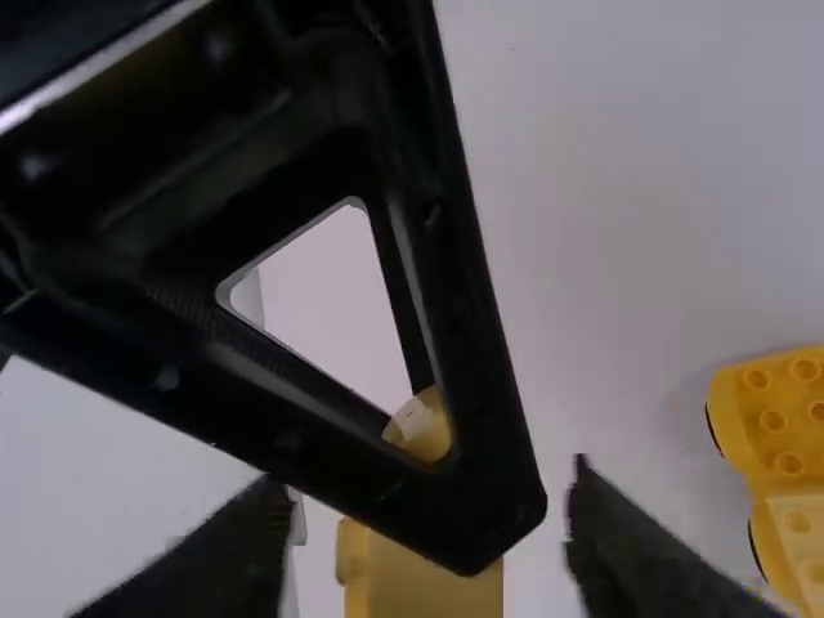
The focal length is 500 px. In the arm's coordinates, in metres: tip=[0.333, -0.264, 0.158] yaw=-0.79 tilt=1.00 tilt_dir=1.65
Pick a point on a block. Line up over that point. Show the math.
Block: at (420, 590)
Spot straight below the gripper: (727, 430)
Gap right in the picture ≈ 0.002 m
Gap up in the picture ≈ -0.015 m
Picture right, in the arm's axes = (cos(yaw), sin(yaw)) = (cos(-0.79), sin(-0.79)) = (0.704, -0.710)
Picture up, in the arm's axes = (-sin(yaw), cos(yaw)) = (0.710, 0.704)
Move = gap right · picture right + gap up · picture up = 0.002 · (0.704, -0.710) + (-0.015) · (0.710, 0.704) = (-0.009, -0.012) m
New position = tip + move = (0.333, -0.264) + (-0.009, -0.012) = (0.324, -0.276) m
Length of the move = √((-0.009)² + (-0.012)²) = 0.015 m
Already lined up (within 0.02 m)? 0.015 < 0.02, so yes
